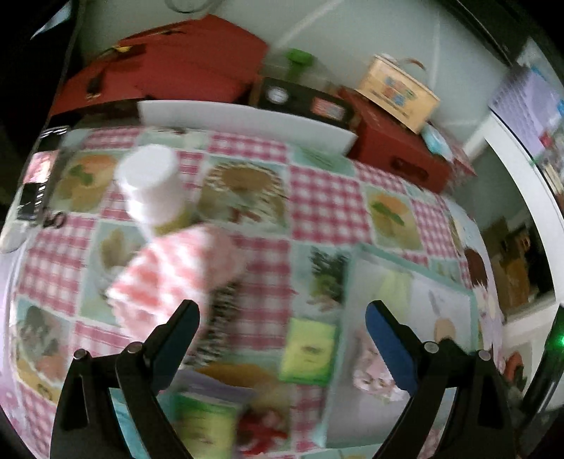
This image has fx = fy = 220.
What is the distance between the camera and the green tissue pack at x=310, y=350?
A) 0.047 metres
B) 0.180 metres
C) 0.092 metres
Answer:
B)
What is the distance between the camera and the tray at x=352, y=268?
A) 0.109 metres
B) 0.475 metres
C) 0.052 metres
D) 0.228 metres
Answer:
D)
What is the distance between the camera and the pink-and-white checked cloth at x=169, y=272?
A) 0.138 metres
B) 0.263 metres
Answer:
A)
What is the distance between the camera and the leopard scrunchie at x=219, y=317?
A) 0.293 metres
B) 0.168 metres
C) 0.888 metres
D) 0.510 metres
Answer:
B)
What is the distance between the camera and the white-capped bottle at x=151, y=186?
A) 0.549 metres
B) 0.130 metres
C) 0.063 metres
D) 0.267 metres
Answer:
B)
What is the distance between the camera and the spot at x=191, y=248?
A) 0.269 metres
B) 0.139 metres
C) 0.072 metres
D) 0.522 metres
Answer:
B)
